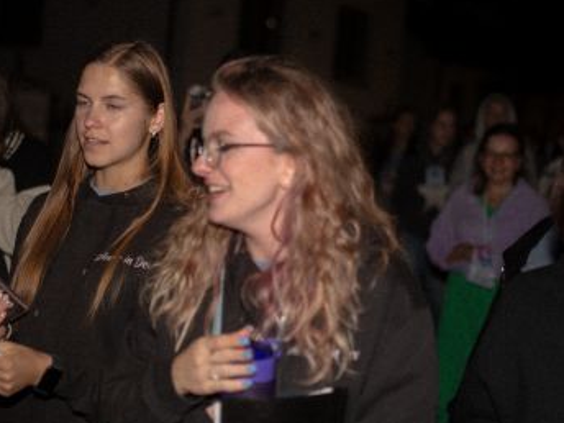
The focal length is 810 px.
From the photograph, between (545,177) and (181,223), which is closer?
(181,223)

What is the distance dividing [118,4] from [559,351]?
14.8 metres

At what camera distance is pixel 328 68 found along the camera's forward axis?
18.9 metres

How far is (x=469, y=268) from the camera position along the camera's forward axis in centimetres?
616

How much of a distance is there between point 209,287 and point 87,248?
2.56 ft

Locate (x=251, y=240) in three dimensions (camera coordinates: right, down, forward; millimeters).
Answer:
(-84, 79, 2224)

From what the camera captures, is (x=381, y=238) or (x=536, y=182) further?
(x=536, y=182)

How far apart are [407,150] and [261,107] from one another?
297 inches

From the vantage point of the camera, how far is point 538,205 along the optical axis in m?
6.19

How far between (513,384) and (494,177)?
4.00 m

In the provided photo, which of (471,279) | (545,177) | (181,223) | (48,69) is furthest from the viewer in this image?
(48,69)

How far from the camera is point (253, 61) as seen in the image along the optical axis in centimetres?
217

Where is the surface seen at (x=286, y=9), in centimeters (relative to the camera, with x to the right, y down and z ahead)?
(9, -442, 1755)

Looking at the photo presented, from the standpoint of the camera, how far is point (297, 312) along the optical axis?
6.64 ft

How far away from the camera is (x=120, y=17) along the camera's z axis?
1591 cm

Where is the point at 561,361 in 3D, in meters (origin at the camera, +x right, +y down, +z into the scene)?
(0.82, 0.44, 2.42)

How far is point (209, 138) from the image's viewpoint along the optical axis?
2.15 meters

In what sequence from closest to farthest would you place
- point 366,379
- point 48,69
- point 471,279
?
point 366,379, point 471,279, point 48,69

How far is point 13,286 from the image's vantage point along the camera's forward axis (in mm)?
2854

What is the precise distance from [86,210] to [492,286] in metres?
3.86

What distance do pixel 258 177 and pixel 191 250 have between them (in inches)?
14.4

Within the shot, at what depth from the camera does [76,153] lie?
10.2 feet

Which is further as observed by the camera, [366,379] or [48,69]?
[48,69]
